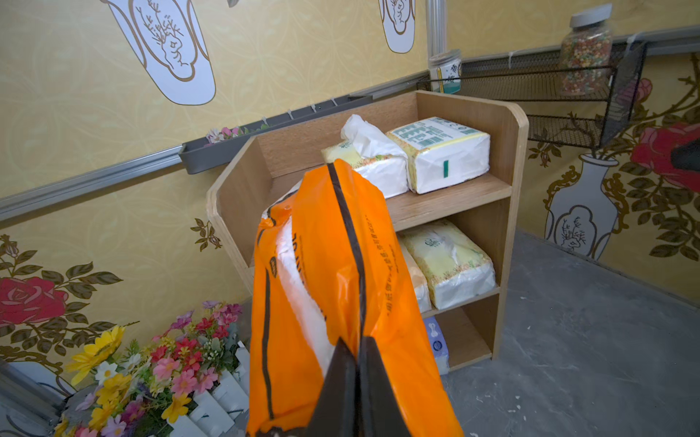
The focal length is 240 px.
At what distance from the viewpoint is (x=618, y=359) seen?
1.290 ft

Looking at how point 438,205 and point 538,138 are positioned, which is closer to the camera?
point 438,205

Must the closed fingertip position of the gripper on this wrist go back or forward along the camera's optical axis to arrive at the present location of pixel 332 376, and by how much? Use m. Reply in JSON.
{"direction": "back", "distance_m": 0.024}

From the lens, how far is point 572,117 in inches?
20.58

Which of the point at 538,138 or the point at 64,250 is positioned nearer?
the point at 64,250

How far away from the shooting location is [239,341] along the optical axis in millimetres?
433

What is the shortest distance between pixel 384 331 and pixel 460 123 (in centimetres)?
32.2

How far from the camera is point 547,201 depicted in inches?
25.58

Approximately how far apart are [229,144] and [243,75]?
0.21 metres

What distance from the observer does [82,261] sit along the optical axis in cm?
50.3

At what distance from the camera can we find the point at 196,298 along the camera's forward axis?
643mm

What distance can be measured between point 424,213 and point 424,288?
10.7cm

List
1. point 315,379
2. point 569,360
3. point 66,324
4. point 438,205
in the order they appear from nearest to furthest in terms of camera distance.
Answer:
point 315,379 < point 438,205 < point 569,360 < point 66,324

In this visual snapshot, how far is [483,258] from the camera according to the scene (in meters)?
0.33

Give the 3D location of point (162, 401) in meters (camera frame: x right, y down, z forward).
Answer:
(-0.274, 0.257, 0.353)

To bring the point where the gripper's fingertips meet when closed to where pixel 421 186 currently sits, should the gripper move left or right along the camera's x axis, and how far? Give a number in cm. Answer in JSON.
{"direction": "right", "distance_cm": 8.2}

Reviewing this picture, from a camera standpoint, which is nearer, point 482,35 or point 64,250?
point 64,250

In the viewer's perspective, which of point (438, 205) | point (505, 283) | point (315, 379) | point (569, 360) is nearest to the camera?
point (315, 379)

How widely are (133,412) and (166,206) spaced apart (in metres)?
0.37

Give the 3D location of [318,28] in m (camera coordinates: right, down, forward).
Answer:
(-0.081, -0.416, 0.592)

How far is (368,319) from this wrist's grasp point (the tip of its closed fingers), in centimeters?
1.3

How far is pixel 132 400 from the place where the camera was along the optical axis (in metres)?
0.34

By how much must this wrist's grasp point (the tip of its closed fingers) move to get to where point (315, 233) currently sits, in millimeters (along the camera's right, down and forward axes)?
(-17, -41, 22)

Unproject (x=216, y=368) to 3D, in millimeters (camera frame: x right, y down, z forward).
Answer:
(-209, 226, 376)

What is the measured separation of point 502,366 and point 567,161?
46.7 centimetres

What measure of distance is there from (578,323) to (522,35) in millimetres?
583

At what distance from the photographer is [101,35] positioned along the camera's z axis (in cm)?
41.9
